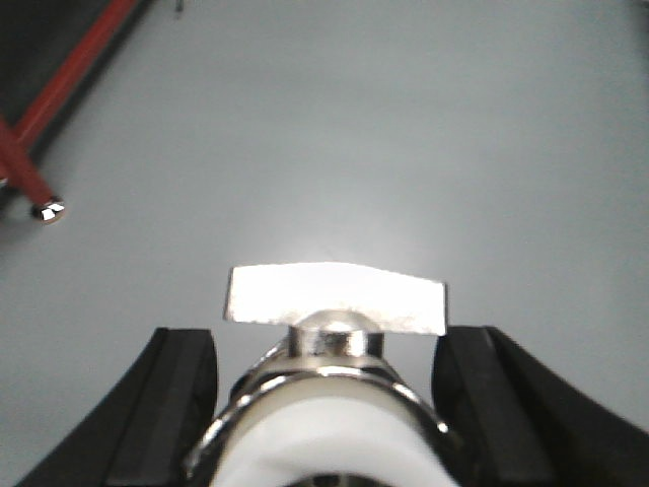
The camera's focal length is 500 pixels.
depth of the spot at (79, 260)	128.4 centimeters
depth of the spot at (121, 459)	9.2 centimeters
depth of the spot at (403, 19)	187.7 centimeters
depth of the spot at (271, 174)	144.7 centimeters
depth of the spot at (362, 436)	9.5 centimeters
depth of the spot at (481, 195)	140.8 centimeters
